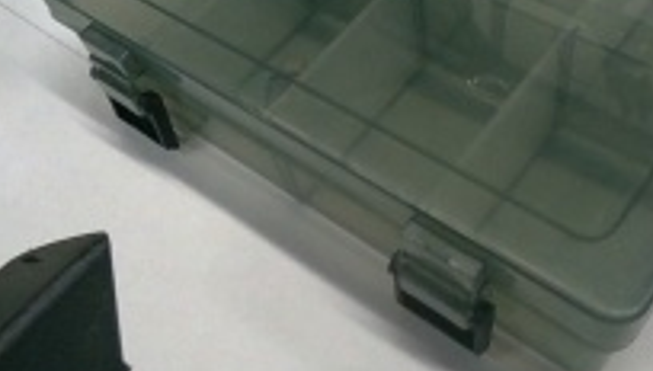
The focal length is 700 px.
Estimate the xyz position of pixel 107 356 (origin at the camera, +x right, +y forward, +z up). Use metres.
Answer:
(-0.029, 0.092, -0.023)

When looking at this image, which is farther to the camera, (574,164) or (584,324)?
(574,164)

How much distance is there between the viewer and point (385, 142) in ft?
0.531

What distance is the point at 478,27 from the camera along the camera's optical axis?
19.8 cm

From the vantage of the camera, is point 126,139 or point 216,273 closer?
point 216,273

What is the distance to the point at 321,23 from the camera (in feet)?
0.819

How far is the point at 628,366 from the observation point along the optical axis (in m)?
0.168

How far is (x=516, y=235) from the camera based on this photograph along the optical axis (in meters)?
0.142

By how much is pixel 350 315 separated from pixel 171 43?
0.089 metres

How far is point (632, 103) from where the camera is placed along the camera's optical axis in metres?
0.177

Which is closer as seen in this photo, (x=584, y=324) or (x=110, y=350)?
(x=110, y=350)

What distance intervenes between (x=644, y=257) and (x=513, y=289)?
27 millimetres

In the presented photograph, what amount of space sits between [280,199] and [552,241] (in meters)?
0.097

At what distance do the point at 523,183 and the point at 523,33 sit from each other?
0.139 ft

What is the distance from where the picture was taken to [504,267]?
0.141m

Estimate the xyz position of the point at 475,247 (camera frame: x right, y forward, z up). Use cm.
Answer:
(3.1, 14.5, -1.3)

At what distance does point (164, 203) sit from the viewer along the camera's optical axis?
0.223 m

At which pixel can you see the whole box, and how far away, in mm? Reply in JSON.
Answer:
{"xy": [465, 75], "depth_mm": 219}
